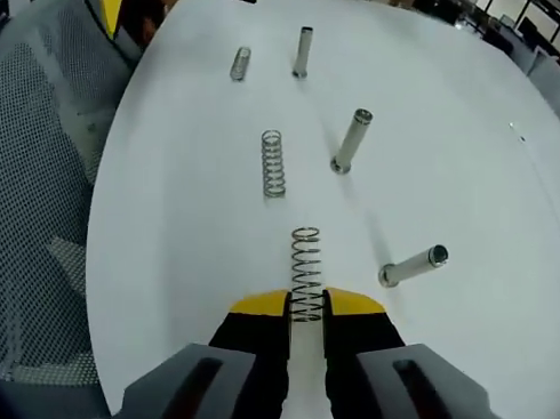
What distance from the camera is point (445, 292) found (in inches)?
5.80

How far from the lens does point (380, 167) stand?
0.191 m

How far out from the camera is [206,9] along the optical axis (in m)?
0.325

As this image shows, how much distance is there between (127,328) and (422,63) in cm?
49.1

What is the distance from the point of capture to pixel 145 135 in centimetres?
19.0

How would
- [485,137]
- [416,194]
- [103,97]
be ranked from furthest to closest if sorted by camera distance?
[485,137] → [103,97] → [416,194]

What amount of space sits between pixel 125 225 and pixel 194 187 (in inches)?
2.47

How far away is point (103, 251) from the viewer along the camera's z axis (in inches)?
5.68

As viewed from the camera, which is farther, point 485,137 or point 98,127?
point 485,137

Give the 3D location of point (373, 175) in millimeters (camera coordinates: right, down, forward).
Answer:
(76, -27, 187)

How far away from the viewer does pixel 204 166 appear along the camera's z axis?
180mm

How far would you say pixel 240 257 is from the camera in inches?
6.04

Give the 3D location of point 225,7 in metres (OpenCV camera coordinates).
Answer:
(-0.113, -0.374, 0.330)

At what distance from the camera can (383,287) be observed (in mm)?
150

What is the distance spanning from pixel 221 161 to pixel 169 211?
0.056 meters

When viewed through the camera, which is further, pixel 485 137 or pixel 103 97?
pixel 485 137

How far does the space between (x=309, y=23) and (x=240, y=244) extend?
1.204 ft

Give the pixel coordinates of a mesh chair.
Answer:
(16,202)
